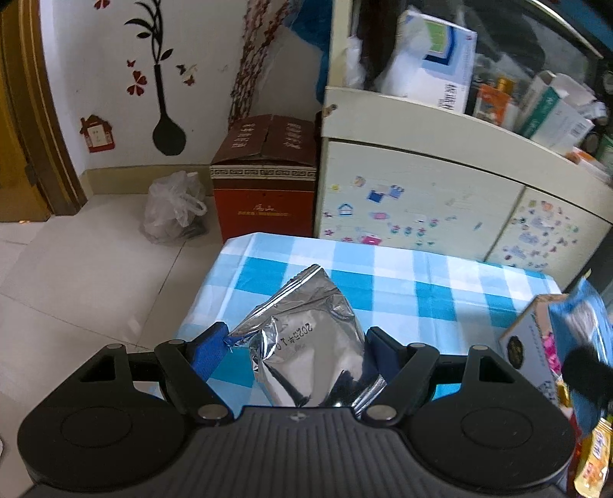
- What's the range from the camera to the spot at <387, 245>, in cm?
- 37.8 centimetres.
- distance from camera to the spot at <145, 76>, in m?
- 0.621 metres.
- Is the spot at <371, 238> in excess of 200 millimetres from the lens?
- Yes.
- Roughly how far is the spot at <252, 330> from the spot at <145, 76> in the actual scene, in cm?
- 87.8 centimetres.
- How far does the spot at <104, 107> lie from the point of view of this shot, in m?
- 0.685 metres.
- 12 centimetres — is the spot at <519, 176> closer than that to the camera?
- No.
